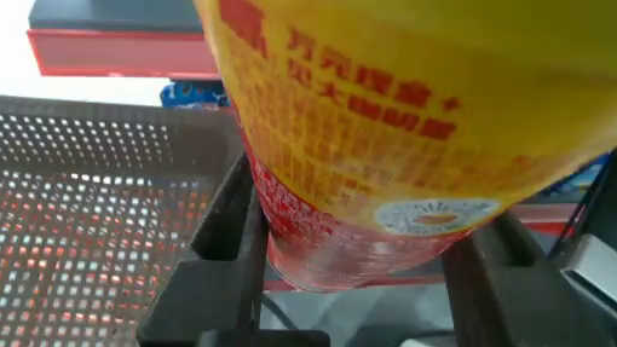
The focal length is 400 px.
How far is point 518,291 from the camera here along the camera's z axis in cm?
7.0

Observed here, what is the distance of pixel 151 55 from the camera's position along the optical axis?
0.336 metres

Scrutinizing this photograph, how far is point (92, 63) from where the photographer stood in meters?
0.336

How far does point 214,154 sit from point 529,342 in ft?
1.097

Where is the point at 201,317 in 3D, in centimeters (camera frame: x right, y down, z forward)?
(-1.8, 2.4, 6.7)

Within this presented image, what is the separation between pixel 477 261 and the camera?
0.254 feet

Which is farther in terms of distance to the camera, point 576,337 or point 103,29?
point 103,29

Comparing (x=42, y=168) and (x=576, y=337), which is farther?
(x=42, y=168)

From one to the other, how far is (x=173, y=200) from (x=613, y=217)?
507 millimetres

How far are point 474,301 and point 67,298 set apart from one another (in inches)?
14.55

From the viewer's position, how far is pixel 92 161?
37.0cm

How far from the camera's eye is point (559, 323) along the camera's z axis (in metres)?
0.065

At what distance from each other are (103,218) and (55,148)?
75 millimetres

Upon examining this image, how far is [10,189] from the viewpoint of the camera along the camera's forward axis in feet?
1.226

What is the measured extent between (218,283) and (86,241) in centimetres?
35.1

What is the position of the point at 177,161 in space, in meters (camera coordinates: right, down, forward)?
(-0.123, -0.012, 0.378)

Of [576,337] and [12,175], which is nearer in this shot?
[576,337]

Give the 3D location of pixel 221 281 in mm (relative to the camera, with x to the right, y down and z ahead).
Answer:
(-16, 20, 74)

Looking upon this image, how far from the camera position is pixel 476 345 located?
0.079 m

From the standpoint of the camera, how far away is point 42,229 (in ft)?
1.202

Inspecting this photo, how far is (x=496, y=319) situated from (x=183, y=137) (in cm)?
32.7
